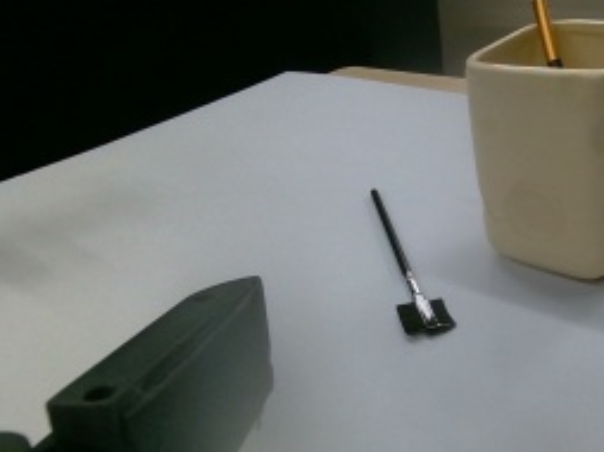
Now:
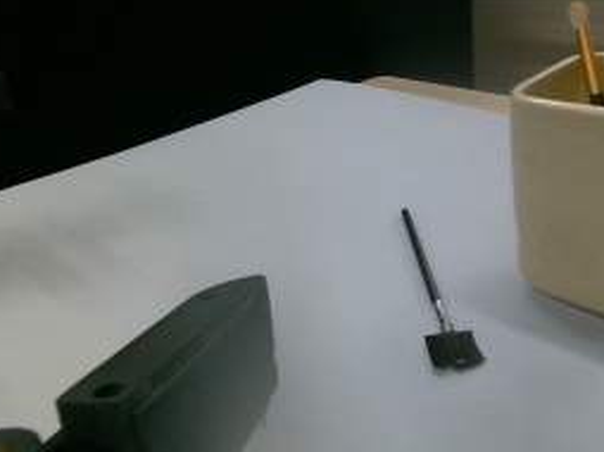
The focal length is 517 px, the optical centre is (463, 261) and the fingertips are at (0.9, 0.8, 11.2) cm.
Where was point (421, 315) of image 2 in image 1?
[392, 286]
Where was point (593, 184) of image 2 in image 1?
[549, 144]
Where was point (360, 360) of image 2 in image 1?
[334, 333]
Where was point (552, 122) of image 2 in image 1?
[507, 86]
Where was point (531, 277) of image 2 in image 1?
[498, 244]
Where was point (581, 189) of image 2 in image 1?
[538, 150]
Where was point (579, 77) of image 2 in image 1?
[536, 45]
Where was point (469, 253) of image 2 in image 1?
[437, 226]
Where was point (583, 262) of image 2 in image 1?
[546, 224]
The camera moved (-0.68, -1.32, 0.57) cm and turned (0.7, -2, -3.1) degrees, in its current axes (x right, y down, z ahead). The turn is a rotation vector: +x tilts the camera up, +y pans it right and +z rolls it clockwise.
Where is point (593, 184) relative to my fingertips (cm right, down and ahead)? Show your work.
Match in image 1: (549, 144)
Lens distortion: small
With the camera's turn undone = (549, 144) rotated by (-0.7, 2, 3.1) degrees = (573, 155)
Shift in y = 155 - 184 = -29 px
Pixels from centre = 155 - 261 = -106 px
Depth = (focal length · move down - pixels from centre · move ahead) / shift = (517 · (-1.32) - (-106) · 0.57) / (-29) = (-682.44 - (-60.42)) / (-29) = -622.02 / (-29) = 21.4 cm
Right of the camera = (x - centre x) · depth / focal length = (593 - 463) · 21.4 / 517 = 5.4 cm
Down from the camera = (y - centre y) · depth / focal length = (184 - 261) · 21.4 / 517 = -3.2 cm
From the fingertips = (right, down, depth) - fingertips = (5.4, -3.2, 21.4) - (0.9, 0.8, 11.2) = (4.5, -4.0, 10.2) cm
Would closing now pinch that exact spot? no
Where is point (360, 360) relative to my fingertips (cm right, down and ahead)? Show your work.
Match in image 1: (334, 333)
Lens distortion: small
With the camera's turn undone = (334, 333) rotated by (-0.7, 2, 3.1) degrees = (349, 332)
Shift in y = 332 - 360 = -28 px
Pixels from centre = 332 - 261 = 71 px
Depth = (focal length · move down - pixels from centre · move ahead) / shift = (517 · (-1.32) - 71 · 0.57) / (-28) = (-682.44 - 40.47) / (-28) = -722.91 / (-28) = 25.8 cm
Right of the camera = (x - centre x) · depth / focal length = (360 - 463) · 25.8 / 517 = -5.1 cm
Down from the camera = (y - centre y) · depth / focal length = (360 - 261) · 25.8 / 517 = 4.9 cm
From the fingertips = (right, down, depth) - fingertips = (-5.1, 4.9, 25.8) - (0.9, 0.8, 11.2) = (-6.0, 4.1, 14.6) cm
Would closing now pinch that exact spot? no
